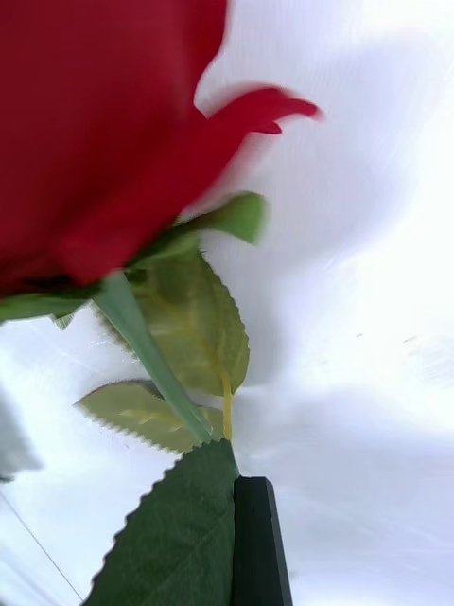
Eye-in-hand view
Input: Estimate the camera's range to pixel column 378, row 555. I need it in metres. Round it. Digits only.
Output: 0.13
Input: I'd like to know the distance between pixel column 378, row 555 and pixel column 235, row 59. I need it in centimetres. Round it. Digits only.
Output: 16
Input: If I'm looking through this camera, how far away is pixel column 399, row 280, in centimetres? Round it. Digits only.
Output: 9
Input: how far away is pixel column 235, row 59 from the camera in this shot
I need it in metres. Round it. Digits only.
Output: 0.09
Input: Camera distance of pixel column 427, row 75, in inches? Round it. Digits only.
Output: 3
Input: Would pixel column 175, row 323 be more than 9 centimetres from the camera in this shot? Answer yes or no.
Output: Yes
